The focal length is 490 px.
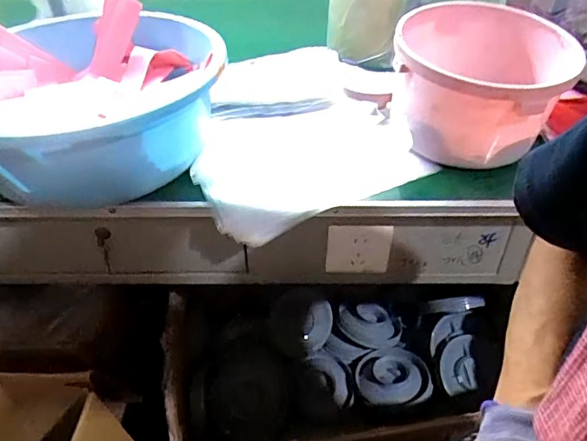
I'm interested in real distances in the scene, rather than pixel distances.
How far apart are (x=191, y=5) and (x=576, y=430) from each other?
130.6 centimetres

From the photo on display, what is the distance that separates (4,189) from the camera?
0.555 m

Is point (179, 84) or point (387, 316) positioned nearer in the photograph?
point (179, 84)

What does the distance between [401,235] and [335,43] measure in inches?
16.87

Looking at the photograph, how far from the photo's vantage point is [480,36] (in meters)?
0.664

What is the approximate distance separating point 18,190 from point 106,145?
4.96 inches

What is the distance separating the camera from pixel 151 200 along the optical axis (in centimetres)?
59.6

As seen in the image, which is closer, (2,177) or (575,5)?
(2,177)

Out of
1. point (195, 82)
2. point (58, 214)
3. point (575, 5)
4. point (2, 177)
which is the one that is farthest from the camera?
point (575, 5)

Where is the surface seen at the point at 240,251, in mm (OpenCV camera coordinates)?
(-72, 42, 658)

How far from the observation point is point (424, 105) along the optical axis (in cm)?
59.8

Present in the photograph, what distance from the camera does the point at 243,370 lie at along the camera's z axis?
2.951 feet

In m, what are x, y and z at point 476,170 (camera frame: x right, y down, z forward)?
(0.234, -0.065, 0.633)

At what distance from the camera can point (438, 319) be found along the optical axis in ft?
3.032

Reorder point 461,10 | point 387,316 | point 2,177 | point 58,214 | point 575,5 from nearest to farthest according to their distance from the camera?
point 2,177
point 58,214
point 461,10
point 575,5
point 387,316

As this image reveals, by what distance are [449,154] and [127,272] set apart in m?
0.471

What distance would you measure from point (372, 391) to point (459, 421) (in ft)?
0.862

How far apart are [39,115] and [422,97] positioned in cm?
53.1

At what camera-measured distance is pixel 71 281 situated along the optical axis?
71.3 cm

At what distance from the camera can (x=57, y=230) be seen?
0.643m

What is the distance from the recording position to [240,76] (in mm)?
783

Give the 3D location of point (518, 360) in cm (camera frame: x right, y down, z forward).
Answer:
(16.8, 10.5, 36.8)

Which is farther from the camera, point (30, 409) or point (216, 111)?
point (216, 111)
